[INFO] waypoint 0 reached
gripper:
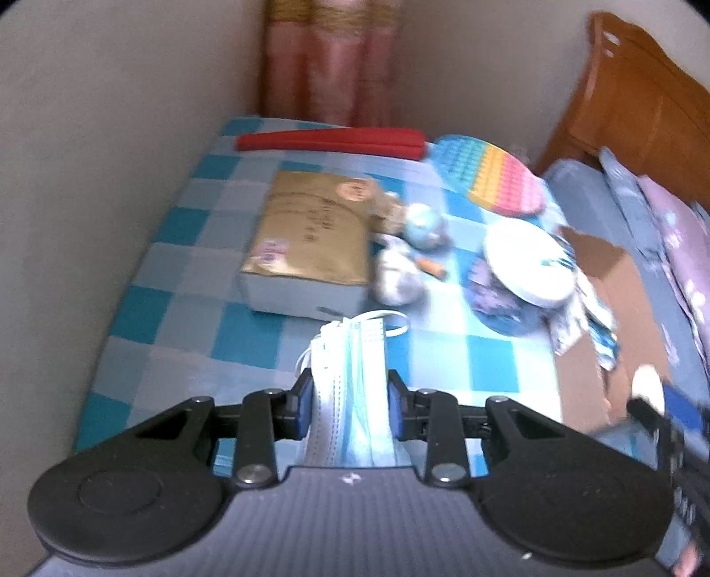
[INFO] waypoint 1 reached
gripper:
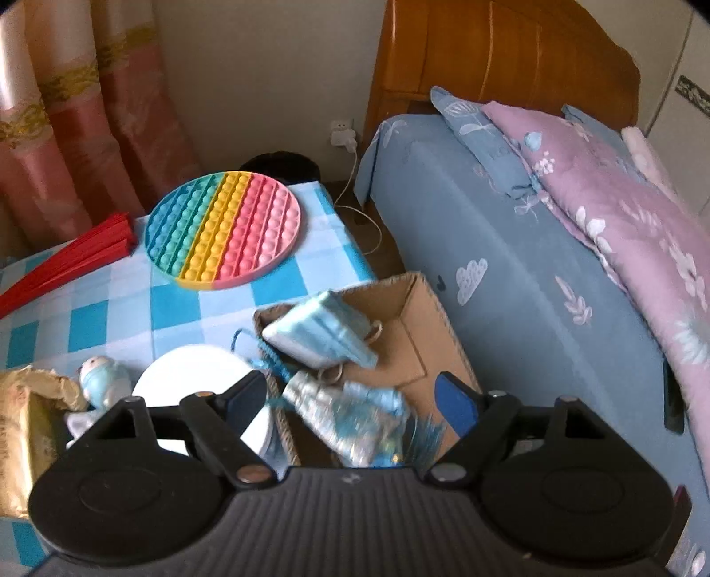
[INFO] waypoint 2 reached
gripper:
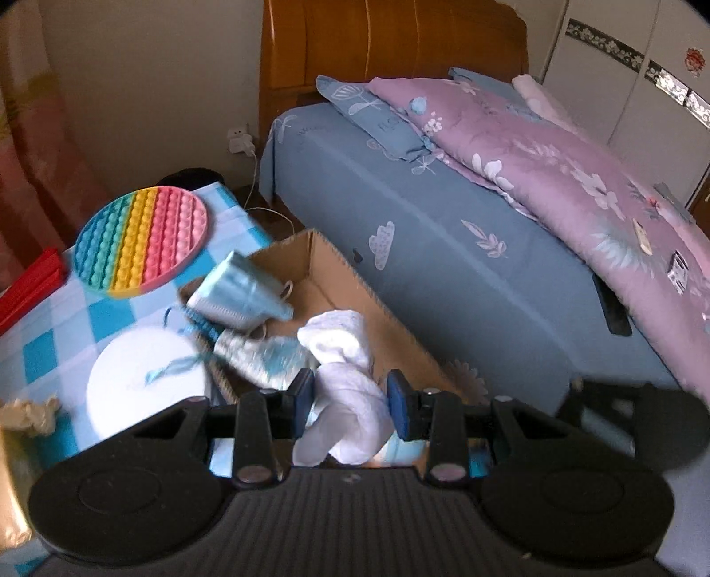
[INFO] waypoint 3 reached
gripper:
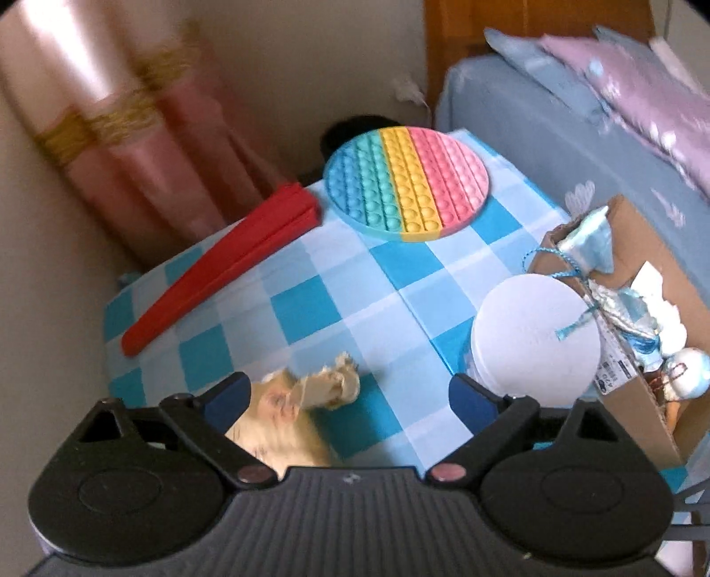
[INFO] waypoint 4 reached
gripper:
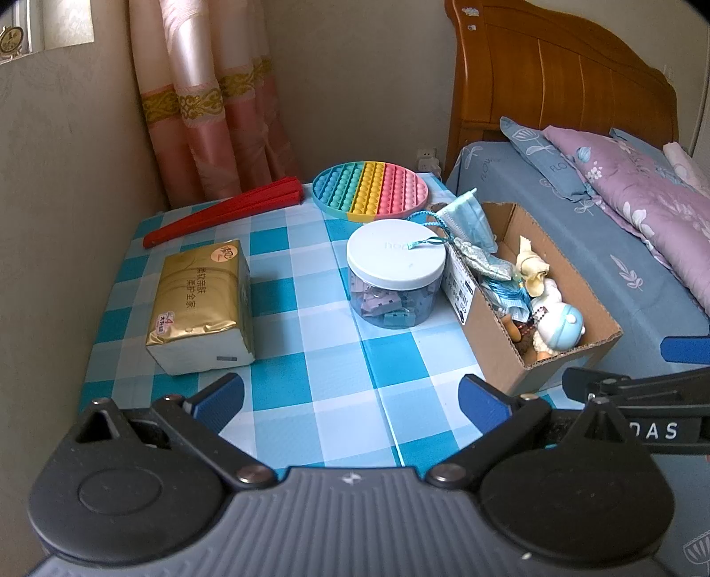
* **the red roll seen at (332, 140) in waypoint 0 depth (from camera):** 435 millimeters
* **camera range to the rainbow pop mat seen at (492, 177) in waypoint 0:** 459 millimeters
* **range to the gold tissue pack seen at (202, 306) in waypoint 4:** 286 millimeters
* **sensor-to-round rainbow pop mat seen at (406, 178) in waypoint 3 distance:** 366 millimeters
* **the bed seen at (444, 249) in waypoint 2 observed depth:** 625 millimeters
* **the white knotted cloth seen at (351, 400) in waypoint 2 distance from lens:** 137 millimeters
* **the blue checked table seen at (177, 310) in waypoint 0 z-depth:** 271 millimeters
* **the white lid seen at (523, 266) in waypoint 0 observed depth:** 268 millimeters
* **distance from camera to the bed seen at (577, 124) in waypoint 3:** 585 millimeters
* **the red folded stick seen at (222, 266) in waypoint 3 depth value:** 333 millimeters
